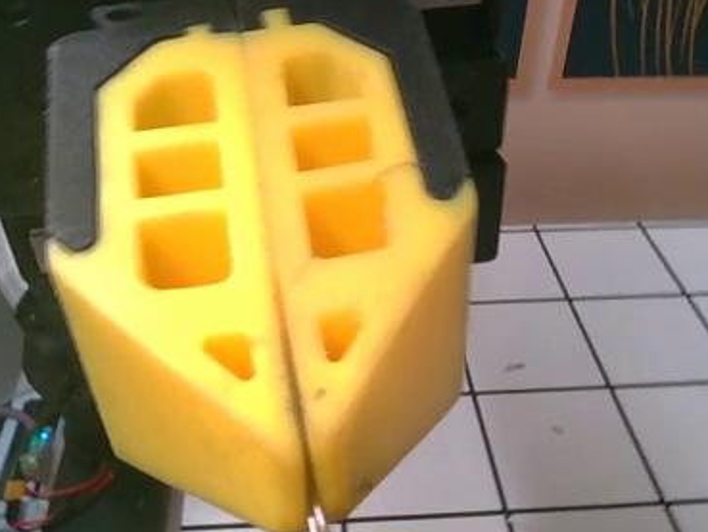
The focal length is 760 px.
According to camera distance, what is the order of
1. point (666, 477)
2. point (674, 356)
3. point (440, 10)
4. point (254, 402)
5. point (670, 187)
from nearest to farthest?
point (254, 402) < point (440, 10) < point (666, 477) < point (674, 356) < point (670, 187)

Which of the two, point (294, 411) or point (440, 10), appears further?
point (440, 10)

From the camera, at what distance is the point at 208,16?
0.114m

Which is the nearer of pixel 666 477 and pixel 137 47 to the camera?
pixel 137 47

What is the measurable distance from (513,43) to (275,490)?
0.664 meters

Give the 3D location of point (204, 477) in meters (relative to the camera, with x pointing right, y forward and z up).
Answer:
(-0.018, 0.088, -0.025)

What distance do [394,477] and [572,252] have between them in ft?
0.987

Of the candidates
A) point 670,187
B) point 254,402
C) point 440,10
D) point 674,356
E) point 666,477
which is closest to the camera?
point 254,402

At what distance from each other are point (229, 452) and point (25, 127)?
0.078 m

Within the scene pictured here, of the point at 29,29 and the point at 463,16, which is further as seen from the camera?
the point at 463,16

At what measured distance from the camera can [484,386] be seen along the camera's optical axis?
1.794 ft

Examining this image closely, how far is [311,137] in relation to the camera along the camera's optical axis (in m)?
0.097

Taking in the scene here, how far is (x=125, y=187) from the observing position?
0.296 ft

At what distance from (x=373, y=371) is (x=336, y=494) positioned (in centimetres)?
1.4

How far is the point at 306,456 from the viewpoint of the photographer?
78 millimetres

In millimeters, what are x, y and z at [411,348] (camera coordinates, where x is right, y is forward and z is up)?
(6, 86, -9)

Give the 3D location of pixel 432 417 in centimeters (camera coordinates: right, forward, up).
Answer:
(1.0, 9.7, -1.9)

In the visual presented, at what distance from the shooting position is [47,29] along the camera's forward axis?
0.395 ft

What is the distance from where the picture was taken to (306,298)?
0.272 feet

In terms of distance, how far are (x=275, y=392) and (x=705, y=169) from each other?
796 mm

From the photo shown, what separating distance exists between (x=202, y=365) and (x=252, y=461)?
1.1 centimetres

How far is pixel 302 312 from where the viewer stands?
0.269 ft

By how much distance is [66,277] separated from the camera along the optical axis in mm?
84
